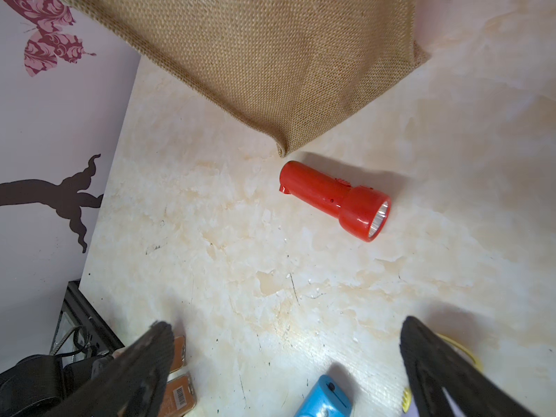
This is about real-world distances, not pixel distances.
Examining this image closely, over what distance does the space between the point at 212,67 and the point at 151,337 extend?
18.2 centimetres

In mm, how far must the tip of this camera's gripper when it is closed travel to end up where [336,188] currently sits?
157

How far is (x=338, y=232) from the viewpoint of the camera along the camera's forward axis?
0.258m

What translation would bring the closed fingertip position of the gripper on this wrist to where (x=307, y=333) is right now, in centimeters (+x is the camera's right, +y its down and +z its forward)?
(2.9, 8.1, 16.7)

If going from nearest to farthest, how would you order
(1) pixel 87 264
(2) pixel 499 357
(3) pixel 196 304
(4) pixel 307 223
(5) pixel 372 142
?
(2) pixel 499 357
(5) pixel 372 142
(4) pixel 307 223
(3) pixel 196 304
(1) pixel 87 264

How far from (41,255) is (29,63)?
0.414 m

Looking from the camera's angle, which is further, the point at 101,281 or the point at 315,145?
the point at 101,281

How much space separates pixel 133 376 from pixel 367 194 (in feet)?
0.629

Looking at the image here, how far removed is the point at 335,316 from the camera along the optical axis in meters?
0.249

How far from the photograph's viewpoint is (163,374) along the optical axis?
0.296 ft

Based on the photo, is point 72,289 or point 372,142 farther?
point 72,289

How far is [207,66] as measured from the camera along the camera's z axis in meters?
0.188

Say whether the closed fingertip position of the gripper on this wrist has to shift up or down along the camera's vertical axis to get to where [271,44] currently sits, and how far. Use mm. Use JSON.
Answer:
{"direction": "up", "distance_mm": 166}

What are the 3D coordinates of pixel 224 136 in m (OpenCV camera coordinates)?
(-0.088, -0.112, 0.386)

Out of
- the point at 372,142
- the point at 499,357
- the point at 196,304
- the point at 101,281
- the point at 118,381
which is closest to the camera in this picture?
the point at 118,381

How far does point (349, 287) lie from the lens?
0.244 metres

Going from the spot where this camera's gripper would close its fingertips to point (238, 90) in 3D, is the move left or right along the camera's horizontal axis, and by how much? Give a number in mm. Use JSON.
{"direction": "left", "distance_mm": 40}

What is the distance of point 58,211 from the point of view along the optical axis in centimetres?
60.8

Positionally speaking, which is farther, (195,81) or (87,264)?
(87,264)

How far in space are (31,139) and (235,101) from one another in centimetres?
61.1

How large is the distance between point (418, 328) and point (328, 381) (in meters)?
0.190

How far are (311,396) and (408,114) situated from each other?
27.6 cm

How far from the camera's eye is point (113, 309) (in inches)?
19.77

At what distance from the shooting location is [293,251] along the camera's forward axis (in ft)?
0.939

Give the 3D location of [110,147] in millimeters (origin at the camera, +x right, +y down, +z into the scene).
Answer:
(-463, -158, 660)

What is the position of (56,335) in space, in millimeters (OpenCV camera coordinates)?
(-580, 309, 645)

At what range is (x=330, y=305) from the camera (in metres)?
0.253
